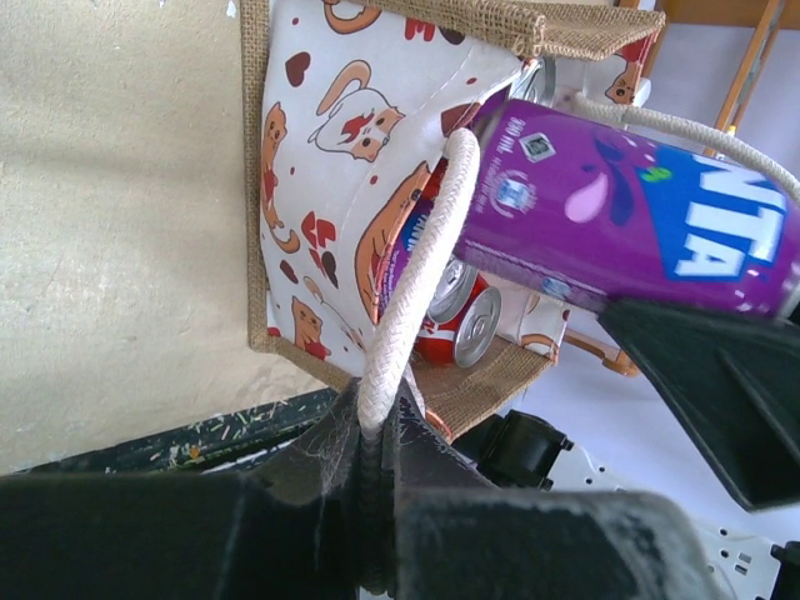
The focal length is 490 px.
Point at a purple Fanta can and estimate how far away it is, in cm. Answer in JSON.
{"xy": [593, 213], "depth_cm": 15.6}
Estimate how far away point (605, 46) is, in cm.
20.3
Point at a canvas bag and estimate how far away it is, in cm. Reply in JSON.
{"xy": [523, 28], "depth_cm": 15.4}
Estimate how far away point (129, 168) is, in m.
0.218
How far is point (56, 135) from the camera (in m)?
0.192
